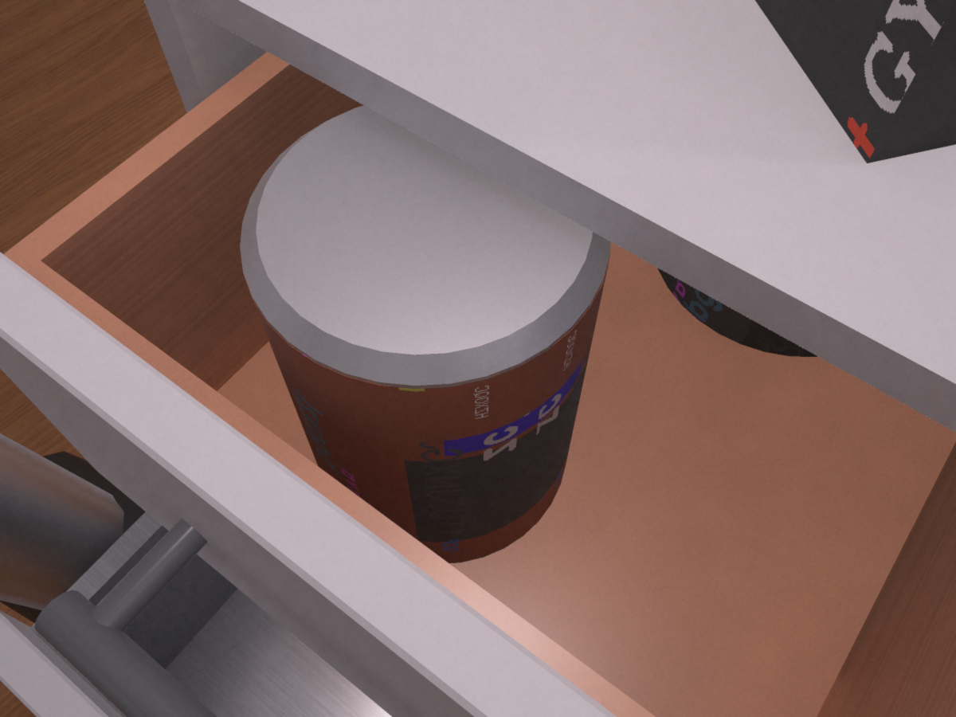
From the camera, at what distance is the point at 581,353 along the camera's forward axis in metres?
0.177

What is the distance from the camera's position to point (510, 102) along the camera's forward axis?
0.541 feet

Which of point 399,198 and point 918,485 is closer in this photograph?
point 399,198

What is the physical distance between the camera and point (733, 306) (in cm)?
15.2

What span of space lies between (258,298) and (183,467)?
0.122ft

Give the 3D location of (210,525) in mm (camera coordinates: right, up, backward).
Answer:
(-50, -31, -161)

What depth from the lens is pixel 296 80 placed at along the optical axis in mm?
226

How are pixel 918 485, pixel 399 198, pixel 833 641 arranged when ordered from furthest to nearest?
pixel 918 485 > pixel 833 641 > pixel 399 198

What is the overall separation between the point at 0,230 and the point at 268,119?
2.335 feet

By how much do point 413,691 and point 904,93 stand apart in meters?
0.130

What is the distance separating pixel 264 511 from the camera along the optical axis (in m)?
0.135

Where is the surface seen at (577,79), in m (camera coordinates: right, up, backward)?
(0.019, 0.055, -0.168)

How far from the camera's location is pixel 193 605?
0.341 m

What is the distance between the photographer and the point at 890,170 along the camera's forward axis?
0.511ft

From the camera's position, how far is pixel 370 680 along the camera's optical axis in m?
0.185

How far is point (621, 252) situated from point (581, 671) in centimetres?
18.5

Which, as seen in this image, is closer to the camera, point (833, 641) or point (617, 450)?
point (833, 641)
